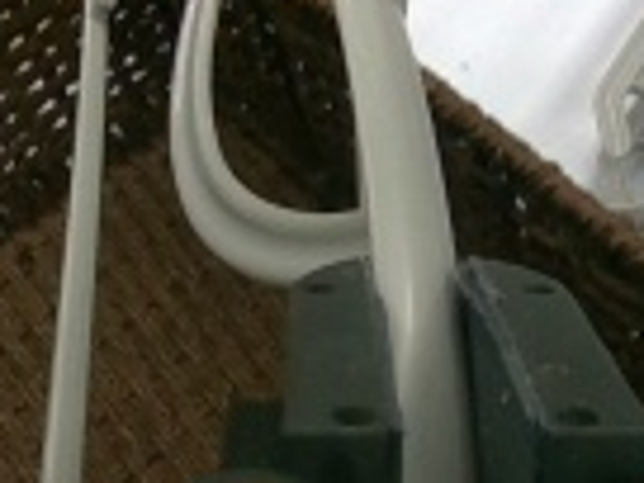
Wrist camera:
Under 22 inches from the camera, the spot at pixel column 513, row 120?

Yes.

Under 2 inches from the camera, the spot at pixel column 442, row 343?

No.

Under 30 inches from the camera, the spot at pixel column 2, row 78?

Yes.

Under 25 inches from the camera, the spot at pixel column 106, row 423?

Yes.

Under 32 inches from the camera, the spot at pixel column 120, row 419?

Yes.

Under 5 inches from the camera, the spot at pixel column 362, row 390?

Yes.

